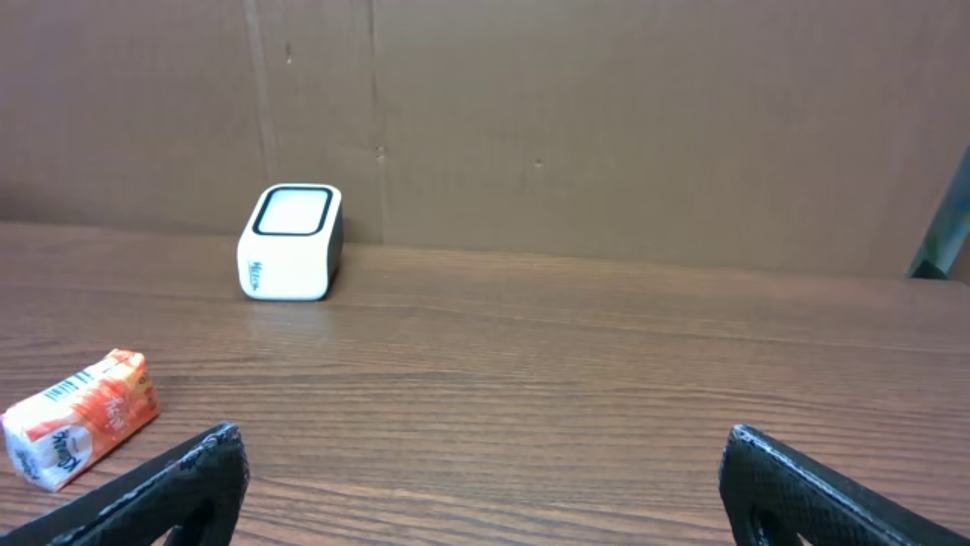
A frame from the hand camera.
Operator: Is the snack bag at (65, 425) left or right of the robot hand?
Robot: left
Operator: Along the direction of approach, how far does the snack bag at (65, 425) lie ahead of the tips? In cm, please.
Robot: 15.0 cm
